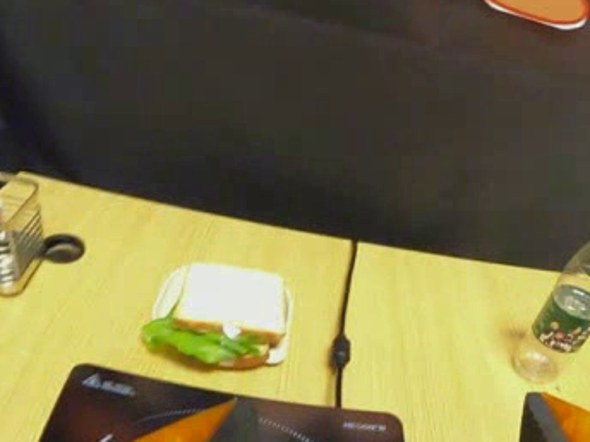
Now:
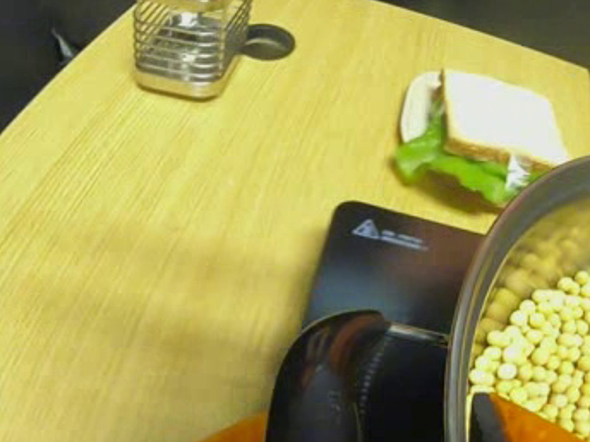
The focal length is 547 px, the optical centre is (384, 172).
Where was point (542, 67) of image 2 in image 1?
[301, 246]
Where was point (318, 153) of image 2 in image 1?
[87, 333]
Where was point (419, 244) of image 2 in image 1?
[129, 390]
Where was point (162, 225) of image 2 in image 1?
out of view
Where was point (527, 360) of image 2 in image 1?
out of view
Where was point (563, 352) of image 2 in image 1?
out of view
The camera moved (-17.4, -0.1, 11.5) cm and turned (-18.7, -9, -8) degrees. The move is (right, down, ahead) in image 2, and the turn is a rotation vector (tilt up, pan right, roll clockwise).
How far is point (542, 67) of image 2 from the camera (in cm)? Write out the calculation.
Same point in image 1: (301, 246)
Lens distortion: too large to triangulate
Depth by eye ≈ 59.7 cm
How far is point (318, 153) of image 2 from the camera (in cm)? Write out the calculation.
Same point in image 1: (87, 333)
Lens distortion: too large to triangulate
Depth by eye ≈ 39.9 cm
